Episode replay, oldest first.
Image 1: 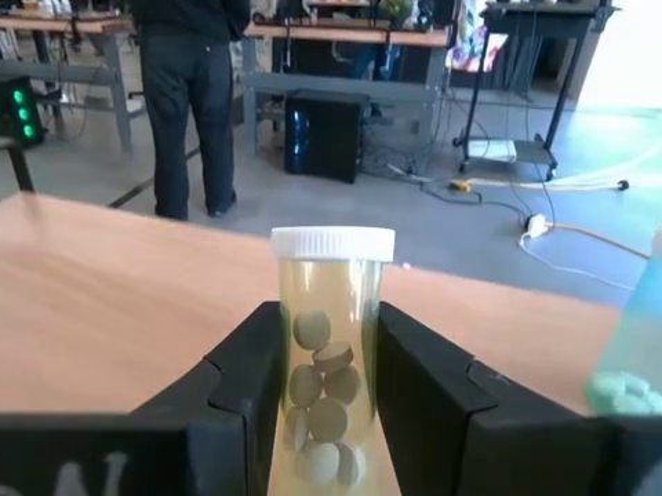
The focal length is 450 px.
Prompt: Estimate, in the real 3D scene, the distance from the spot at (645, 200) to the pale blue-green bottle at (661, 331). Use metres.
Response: ~3.44 metres

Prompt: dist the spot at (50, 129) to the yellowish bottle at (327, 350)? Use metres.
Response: ~4.37 metres

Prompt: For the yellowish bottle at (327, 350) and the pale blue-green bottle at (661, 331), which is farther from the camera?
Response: the pale blue-green bottle

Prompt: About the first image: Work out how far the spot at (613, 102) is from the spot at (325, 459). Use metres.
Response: ~5.26 metres

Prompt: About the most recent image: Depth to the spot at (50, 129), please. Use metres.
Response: ~3.60 metres

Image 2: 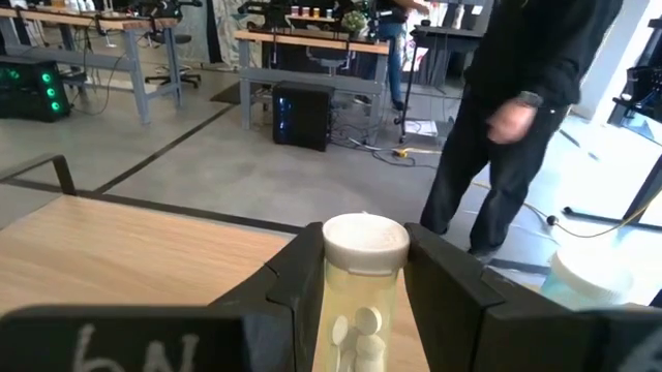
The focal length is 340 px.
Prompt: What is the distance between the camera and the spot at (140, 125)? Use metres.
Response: ~3.15 metres

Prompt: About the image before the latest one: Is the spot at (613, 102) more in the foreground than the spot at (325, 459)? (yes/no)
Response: no

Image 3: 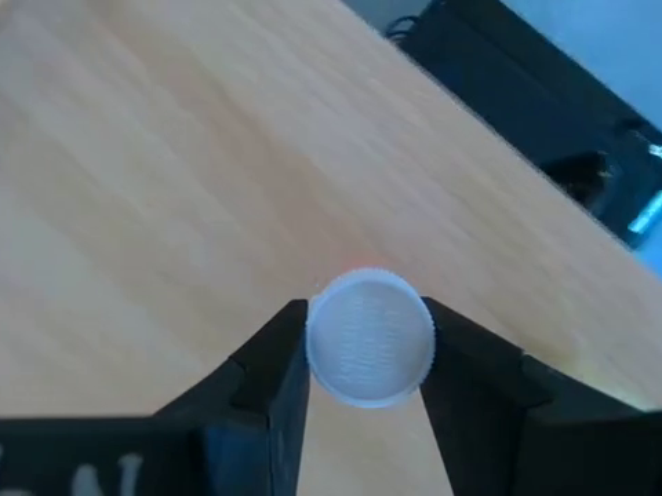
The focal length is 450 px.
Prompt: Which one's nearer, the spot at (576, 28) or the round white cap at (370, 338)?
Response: the round white cap at (370, 338)

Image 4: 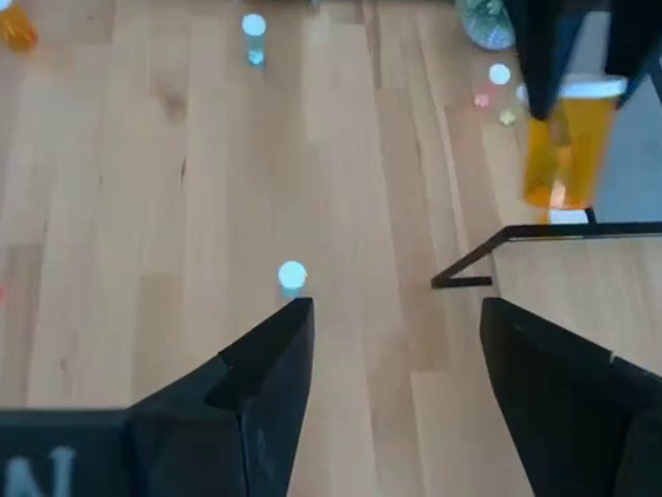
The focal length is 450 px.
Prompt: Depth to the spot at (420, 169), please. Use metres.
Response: ~0.56 metres

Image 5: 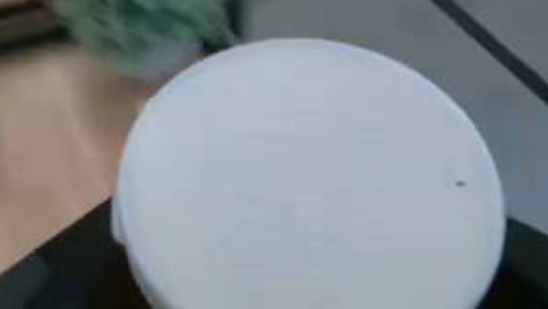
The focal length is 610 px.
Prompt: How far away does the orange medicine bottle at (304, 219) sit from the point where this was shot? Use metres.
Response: ~0.08 metres

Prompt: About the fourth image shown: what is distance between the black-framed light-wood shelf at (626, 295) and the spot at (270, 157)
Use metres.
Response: ~0.40 metres

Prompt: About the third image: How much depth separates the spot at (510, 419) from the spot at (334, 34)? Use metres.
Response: ~0.10 metres

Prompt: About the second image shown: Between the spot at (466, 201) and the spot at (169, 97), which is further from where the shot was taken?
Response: the spot at (169, 97)

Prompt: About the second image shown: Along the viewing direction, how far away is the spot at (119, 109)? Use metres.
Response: ~3.46 metres

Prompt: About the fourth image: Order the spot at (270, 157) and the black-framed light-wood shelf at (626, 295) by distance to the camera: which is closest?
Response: the black-framed light-wood shelf at (626, 295)

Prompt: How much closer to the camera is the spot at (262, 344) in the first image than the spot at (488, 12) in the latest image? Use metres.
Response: 2.01 metres

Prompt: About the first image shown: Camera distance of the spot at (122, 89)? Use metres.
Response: ~3.16 metres

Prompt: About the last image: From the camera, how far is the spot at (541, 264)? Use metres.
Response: ~0.08 metres

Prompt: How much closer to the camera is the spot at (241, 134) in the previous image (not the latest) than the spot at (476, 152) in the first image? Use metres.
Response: 2.69 metres

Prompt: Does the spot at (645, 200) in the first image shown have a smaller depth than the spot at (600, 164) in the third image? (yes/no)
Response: no

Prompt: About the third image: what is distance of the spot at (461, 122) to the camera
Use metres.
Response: ~0.16 metres

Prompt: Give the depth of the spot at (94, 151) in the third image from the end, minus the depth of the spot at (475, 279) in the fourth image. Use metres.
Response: -0.35 metres

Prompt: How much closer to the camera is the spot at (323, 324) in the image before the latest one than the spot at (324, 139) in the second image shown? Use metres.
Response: 2.48 metres

